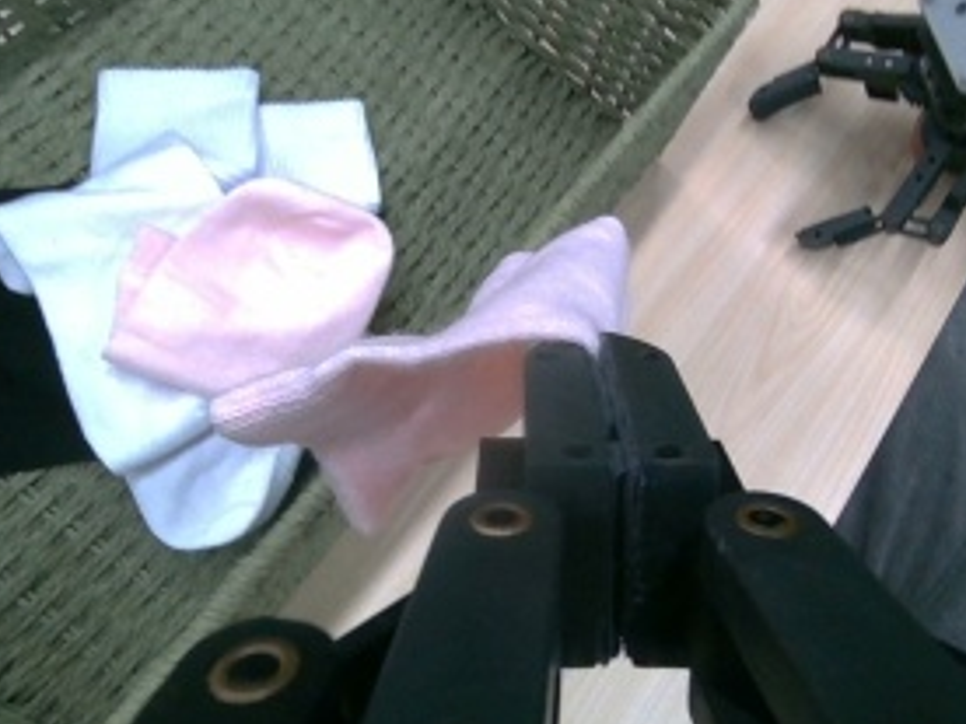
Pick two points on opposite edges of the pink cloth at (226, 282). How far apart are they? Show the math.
Real size ≈ 8.9 cm
Edge pixels: (136, 253), (362, 328)
Apparent size = sqrt((362 - 136)^2 + (328 - 253)^2) = 238 px
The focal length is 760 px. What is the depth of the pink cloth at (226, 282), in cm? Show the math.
Depth = focal length * real size / apparent size = 760 * 8.9 / 238 = 28.4 cm
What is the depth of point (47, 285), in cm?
28.7
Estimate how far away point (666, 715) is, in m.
0.327
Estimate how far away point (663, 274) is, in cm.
39.3
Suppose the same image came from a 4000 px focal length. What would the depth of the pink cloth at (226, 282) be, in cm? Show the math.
Depth = focal length * real size / apparent size = 4000 * 8.9 / 238 = 149.6 cm
